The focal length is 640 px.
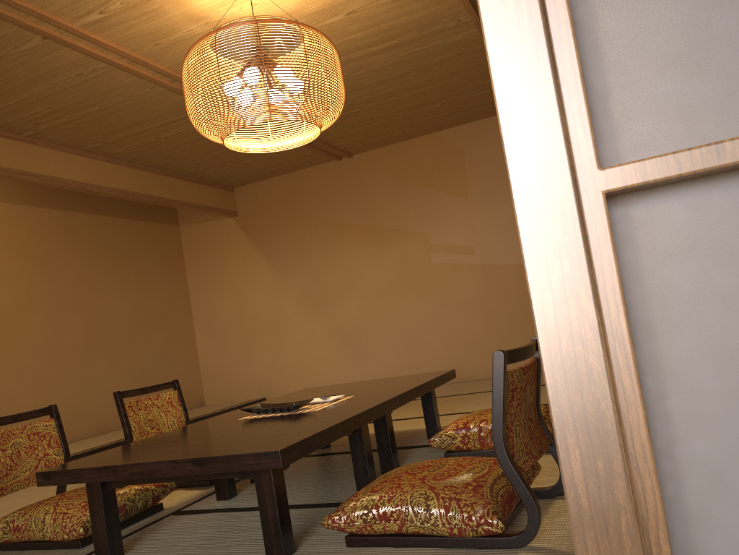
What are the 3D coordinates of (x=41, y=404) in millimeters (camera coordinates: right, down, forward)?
(-2820, 979, 5500)

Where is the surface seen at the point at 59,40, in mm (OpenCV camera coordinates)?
(-1686, -1359, 3479)

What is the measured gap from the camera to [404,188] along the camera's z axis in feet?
21.5

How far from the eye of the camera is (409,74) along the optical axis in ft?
15.8

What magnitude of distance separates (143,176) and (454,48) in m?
3.15

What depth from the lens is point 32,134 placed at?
189 inches

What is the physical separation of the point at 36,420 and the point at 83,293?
1.29 m

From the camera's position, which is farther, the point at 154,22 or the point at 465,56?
the point at 465,56

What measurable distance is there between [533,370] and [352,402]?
1.00 metres

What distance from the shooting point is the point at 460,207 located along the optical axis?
249 inches

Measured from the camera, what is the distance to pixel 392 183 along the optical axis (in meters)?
6.60

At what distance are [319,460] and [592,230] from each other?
3384 mm

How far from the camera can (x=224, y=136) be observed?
309 centimetres

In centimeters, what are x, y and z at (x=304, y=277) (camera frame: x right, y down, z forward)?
(-71, -14, 700)

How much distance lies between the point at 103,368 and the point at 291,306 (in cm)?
201

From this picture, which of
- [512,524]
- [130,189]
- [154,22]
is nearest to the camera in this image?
[512,524]

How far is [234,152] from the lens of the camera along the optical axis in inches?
236

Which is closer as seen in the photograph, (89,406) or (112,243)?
(89,406)

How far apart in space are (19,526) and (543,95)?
116 inches

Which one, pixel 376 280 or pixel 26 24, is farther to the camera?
pixel 376 280

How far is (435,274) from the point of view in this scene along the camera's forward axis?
21.1 feet

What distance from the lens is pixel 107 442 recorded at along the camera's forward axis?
17.2 ft

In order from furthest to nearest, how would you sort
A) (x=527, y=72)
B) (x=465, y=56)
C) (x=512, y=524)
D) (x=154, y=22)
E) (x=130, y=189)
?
(x=130, y=189), (x=465, y=56), (x=154, y=22), (x=512, y=524), (x=527, y=72)
